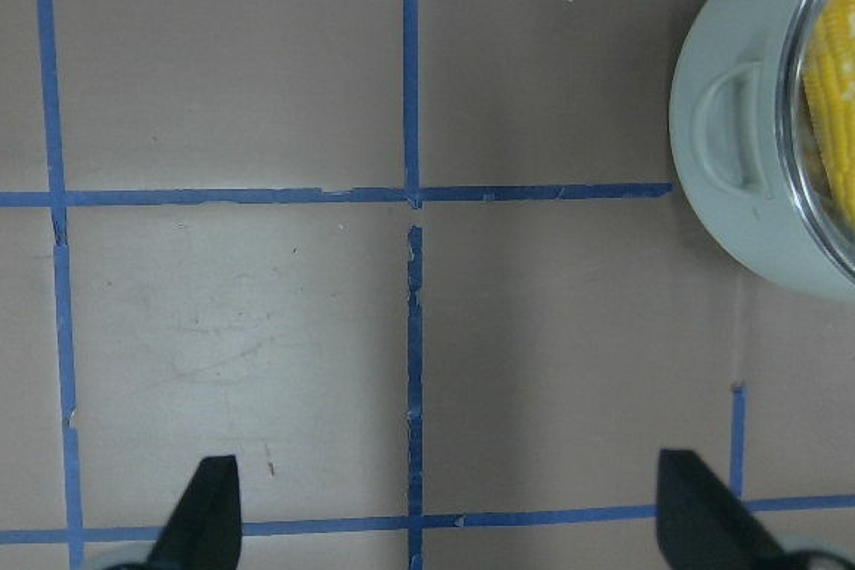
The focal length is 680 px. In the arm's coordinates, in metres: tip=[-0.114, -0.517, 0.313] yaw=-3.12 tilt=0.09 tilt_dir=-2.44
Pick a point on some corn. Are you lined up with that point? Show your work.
Corn: pixel (830, 73)
Spot straight below the gripper: (377, 282)
Error right in the image ≈ 0.264 m
Error up in the image ≈ 0.127 m
Image right, in the arm's axes = (cos(yaw), sin(yaw)) = (cos(-3.12), sin(-3.12)) = (-1.000, -0.022)
Image up, in the arm's axes = (-sin(yaw), cos(yaw)) = (0.022, -1.000)
Move = error right × image right + error up × image up = 0.264 × (-1.000, -0.022) + 0.127 × (0.022, -1.000) = (-0.261, -0.133) m
Target = tip + move = (-0.114, -0.517) + (-0.261, -0.133) = (-0.375, -0.650) m
Length of the move = √((-0.261)² + (-0.133)²) = 0.293 m
Lined up (within 0.02 m)? 0.293 ≥ 0.02, so no
